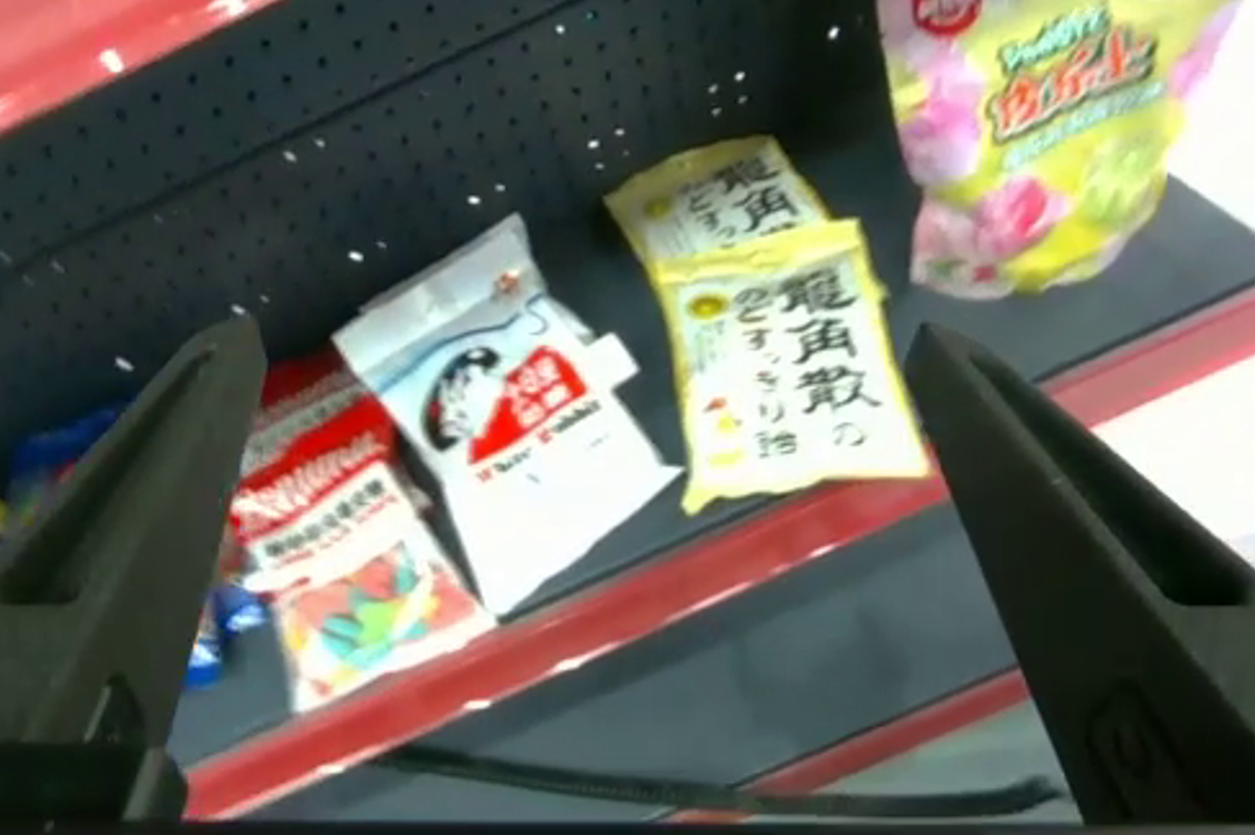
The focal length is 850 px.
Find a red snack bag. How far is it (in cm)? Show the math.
Position in the image: (377, 606)
Opposite edges: (266, 594), (418, 517)
Span in the image = √((418 - 266)² + (594 - 517)²) = 170 px
True span ≈ 10.4 cm
Distance = focal length · true span / span in the image = 850 · 10.4 / 170 = 52.0 cm
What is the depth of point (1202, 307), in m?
0.479
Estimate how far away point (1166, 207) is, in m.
0.519
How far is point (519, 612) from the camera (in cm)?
48.9
